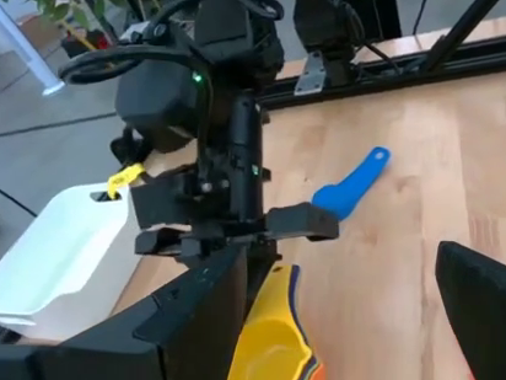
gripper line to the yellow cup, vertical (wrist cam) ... Down by 0.19 m
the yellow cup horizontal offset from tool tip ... Left by 0.04 m
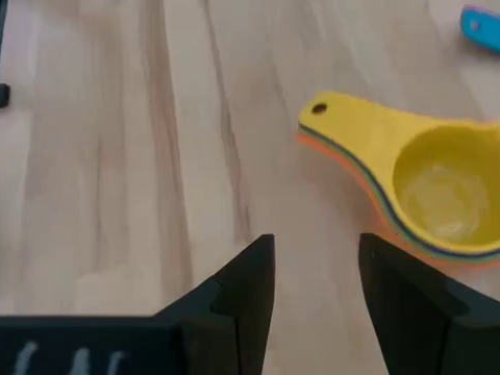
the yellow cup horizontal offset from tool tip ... Right by 0.08 m
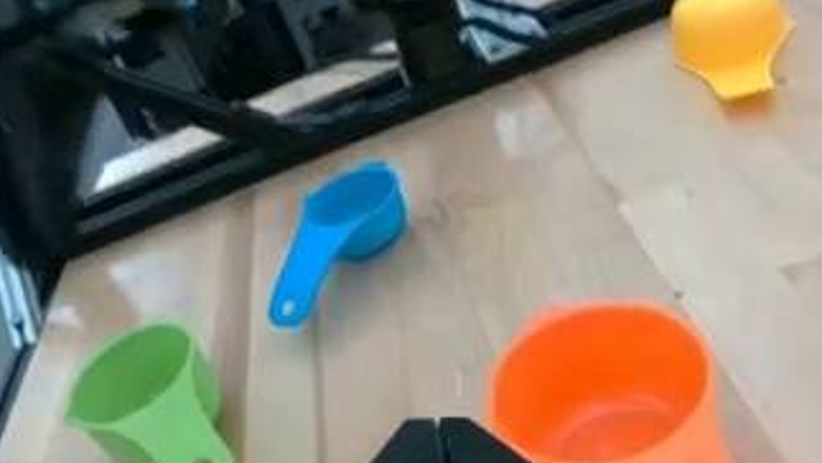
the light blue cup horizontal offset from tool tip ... Left by 0.01 m
